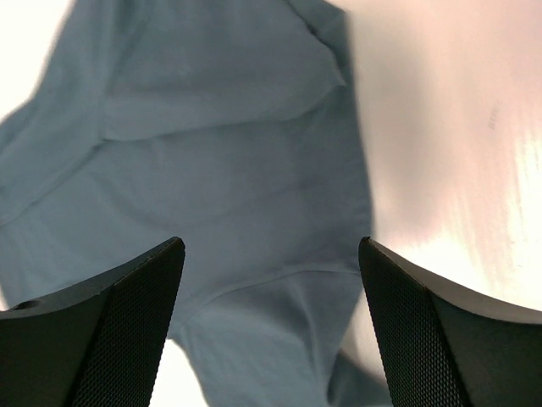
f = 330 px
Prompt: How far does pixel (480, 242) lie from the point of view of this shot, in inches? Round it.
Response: 8 in

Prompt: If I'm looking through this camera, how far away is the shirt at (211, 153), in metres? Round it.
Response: 0.28 m

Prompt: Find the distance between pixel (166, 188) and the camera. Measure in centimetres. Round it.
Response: 31 cm

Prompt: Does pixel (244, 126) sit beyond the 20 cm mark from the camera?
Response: Yes

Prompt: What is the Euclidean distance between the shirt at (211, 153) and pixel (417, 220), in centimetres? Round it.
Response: 17 cm

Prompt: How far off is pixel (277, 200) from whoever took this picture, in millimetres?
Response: 255 mm

